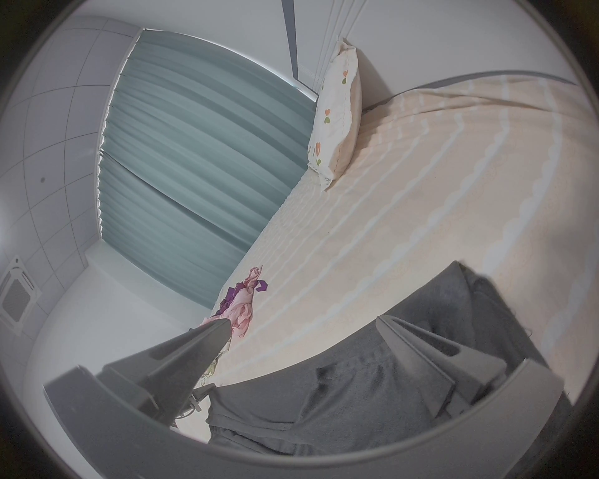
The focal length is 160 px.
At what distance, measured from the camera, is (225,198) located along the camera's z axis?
4.973 feet

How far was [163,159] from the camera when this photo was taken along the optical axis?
125.0cm

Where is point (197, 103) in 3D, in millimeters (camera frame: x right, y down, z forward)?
(-895, -1201, 1014)

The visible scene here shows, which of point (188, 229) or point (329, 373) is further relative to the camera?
point (188, 229)

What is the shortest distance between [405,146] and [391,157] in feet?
0.117

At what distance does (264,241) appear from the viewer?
3.165 ft

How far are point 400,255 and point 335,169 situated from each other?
0.346 m

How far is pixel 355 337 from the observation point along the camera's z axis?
14.9 cm

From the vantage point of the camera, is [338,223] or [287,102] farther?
[287,102]

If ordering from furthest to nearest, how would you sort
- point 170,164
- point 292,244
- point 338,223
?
1. point 170,164
2. point 292,244
3. point 338,223

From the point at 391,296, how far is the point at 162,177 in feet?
6.876

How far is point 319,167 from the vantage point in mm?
510

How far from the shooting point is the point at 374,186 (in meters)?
0.278

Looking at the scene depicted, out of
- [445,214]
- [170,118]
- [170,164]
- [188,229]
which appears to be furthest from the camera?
[188,229]

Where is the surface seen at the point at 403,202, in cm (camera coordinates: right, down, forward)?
(14.5, -5.1, 19.7)

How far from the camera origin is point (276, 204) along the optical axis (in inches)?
61.24

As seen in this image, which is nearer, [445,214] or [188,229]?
[445,214]

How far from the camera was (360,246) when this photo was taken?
229mm

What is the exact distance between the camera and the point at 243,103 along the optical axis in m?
1.067

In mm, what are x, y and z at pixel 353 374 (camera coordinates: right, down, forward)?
(50, 124, 118)

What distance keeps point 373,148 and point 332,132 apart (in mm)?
131

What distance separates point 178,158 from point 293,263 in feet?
5.536

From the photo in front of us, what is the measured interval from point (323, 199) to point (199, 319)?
2.865 meters
